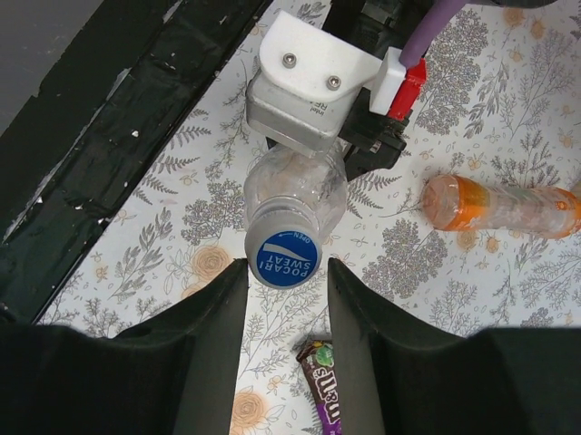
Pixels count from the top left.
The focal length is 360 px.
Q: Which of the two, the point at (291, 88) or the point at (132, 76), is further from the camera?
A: I'd go with the point at (132, 76).
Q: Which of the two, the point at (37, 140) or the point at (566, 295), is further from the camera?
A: I'd go with the point at (566, 295).
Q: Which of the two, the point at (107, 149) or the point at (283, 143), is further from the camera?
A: I'd go with the point at (107, 149).
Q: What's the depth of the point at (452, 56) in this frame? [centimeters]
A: Its depth is about 42.0 centimeters.
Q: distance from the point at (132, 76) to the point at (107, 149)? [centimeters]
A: About 7.7 centimeters, straight-line.
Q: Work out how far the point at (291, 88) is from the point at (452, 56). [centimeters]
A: The distance is about 36.7 centimeters.
